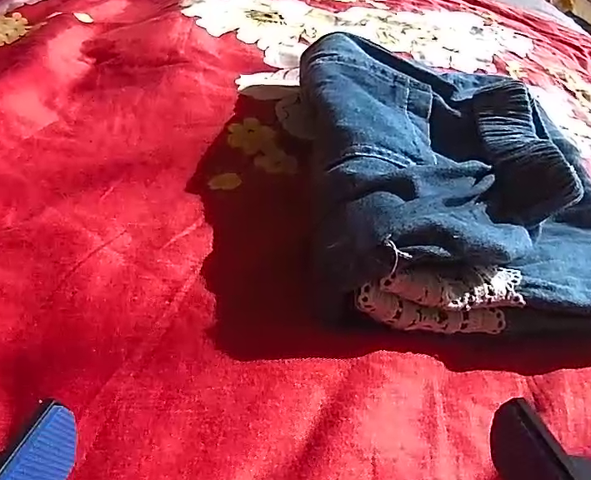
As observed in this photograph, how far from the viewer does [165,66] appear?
31.9cm

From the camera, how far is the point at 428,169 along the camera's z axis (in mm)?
197

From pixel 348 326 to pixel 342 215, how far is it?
0.139ft

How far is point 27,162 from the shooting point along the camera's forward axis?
24.0 centimetres

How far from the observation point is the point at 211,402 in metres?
0.166

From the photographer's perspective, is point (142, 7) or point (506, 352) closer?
point (506, 352)

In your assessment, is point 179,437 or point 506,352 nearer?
point 179,437

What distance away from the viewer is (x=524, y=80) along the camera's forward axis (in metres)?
0.444

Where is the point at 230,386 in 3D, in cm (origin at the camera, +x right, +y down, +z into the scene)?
(-2.2, 5.0, 17.2)

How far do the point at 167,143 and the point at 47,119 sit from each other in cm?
8.1

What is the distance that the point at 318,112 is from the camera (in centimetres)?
23.7

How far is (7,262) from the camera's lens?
0.623 feet

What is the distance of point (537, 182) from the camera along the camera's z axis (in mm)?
207

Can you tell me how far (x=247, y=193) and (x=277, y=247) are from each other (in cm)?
3.8

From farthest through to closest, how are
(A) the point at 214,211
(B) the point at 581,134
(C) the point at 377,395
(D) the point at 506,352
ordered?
(B) the point at 581,134
(A) the point at 214,211
(D) the point at 506,352
(C) the point at 377,395

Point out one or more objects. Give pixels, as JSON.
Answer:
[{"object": "lace hem", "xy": [436, 302]}]

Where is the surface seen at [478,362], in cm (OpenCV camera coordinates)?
(7.7, 5.1, 20.2)

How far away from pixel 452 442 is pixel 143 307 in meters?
0.126
